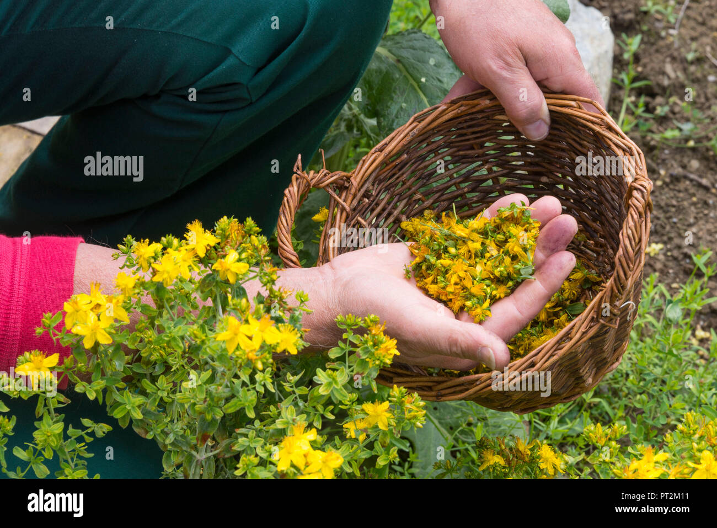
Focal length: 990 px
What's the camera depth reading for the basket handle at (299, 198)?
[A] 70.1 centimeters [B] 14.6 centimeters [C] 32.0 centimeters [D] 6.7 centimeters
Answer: A
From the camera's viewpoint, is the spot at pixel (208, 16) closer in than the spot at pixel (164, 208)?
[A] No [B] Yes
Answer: B
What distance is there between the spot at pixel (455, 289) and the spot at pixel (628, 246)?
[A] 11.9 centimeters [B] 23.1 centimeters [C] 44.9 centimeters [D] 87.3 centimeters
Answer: A
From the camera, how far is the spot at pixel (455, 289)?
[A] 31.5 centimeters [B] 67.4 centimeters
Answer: B
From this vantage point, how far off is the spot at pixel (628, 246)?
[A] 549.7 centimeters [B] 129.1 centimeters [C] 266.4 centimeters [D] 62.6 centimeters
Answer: D
